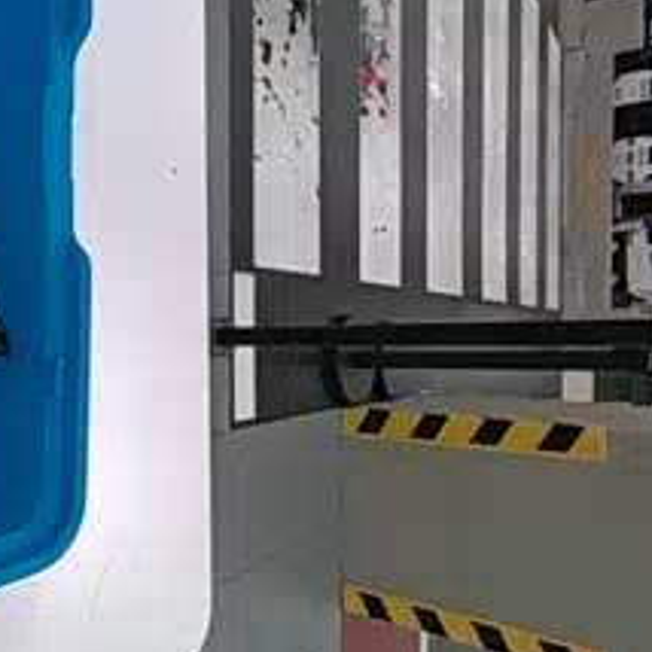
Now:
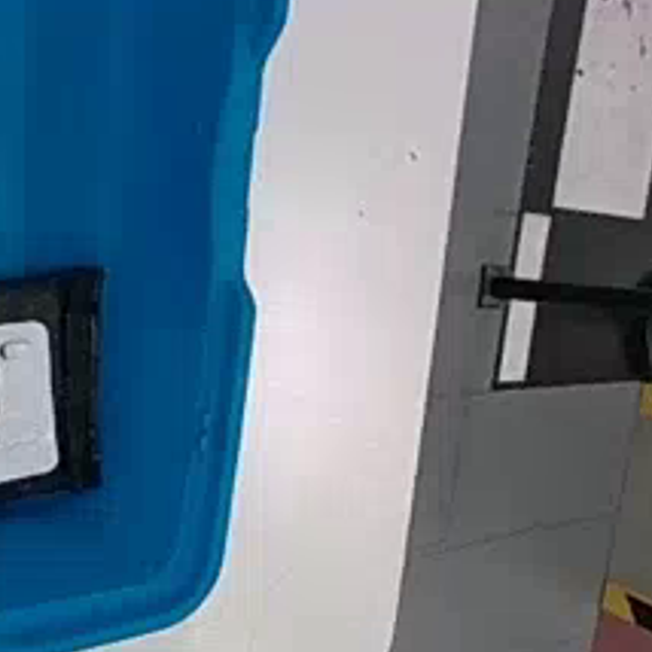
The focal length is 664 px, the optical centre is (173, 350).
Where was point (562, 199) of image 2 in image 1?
[260, 260]
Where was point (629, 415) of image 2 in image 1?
[334, 438]
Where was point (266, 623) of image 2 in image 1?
[105, 607]
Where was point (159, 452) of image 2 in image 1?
[12, 410]
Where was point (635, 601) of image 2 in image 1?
[366, 597]
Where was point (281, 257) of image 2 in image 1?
hidden
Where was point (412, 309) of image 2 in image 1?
[189, 303]
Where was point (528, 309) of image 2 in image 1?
[249, 354]
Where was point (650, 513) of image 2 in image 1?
[364, 518]
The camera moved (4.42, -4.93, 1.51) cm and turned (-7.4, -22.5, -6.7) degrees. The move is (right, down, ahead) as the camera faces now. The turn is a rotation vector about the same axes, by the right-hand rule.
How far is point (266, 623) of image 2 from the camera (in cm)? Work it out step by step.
Match in image 1: (105, 607)
Lens distortion: small
Corrected for the turn = (105, 607) rotated by (7.4, 22.5, 6.7) degrees = (344, 524)
Shift in y = 524 - 623 = -99 px
Pixels from centre = 524 - 350 = 174 px
Depth = (focal length * move down - pixels from centre * move ahead) / shift = (664 * (-4.93) - 174 * 1.51) / (-99) = (-3273.52 - 262.74) / (-99) = -3536.26 / (-99) = 35.7 cm
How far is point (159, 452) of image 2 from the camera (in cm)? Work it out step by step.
Match in image 1: (12, 410)
Lens distortion: small
Corrected for the turn = (12, 410) rotated by (7.4, 22.5, 6.7) degrees = (276, 319)
Shift in y = 319 - 452 = -133 px
Pixels from centre = 319 - 350 = -31 px
Depth = (focal length * move down - pixels from centre * move ahead) / shift = (664 * (-4.93) - (-31) * 1.51) / (-133) = (-3273.52 - (-46.81)) / (-133) = -3226.71 / (-133) = 24.3 cm
